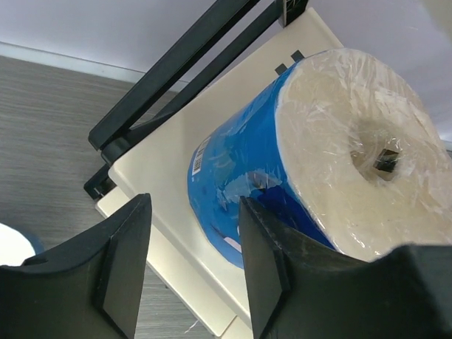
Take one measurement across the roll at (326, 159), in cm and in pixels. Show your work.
Actual size ≈ 13.9 cm
Endpoints: (188, 190), (437, 136)
Size in the image = √((437 − 188)² + (190 − 136)²) = 255 px
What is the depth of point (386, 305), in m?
0.041
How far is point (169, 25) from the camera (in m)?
0.393
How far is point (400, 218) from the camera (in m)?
0.141
